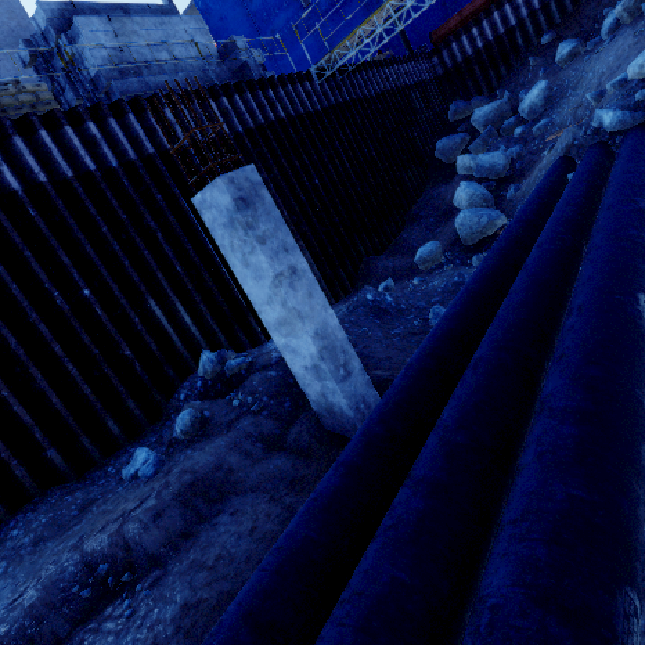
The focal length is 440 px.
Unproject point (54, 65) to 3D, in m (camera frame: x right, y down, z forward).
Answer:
(-6.66, -6.34, 10.80)

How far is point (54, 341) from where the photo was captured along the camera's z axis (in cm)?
722

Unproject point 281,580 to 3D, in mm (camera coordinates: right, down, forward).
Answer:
(-280, 1744, 2911)

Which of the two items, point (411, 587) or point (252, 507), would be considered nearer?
point (411, 587)

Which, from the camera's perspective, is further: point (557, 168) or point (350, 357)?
point (557, 168)

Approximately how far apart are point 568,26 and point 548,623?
24.0 meters

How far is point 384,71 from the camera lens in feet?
61.5

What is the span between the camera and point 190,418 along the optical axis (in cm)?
661

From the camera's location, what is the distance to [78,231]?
795cm

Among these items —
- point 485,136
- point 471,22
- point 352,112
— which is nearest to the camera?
point 352,112

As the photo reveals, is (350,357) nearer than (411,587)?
No

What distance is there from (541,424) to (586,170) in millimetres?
8460

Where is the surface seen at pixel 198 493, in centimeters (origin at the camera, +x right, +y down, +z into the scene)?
(-157, 217, 543)

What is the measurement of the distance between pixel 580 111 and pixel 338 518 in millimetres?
16528

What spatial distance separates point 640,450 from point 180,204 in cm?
927

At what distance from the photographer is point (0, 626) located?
14.1 ft

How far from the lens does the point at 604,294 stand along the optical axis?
4.36m

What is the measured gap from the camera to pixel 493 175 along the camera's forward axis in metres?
16.3

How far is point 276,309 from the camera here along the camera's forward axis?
212 inches

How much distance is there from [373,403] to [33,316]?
5.72m

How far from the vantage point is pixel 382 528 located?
2.92 m

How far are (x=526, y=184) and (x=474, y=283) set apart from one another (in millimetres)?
8958

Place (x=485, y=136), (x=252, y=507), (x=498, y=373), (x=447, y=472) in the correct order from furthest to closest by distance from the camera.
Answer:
(x=485, y=136), (x=252, y=507), (x=498, y=373), (x=447, y=472)
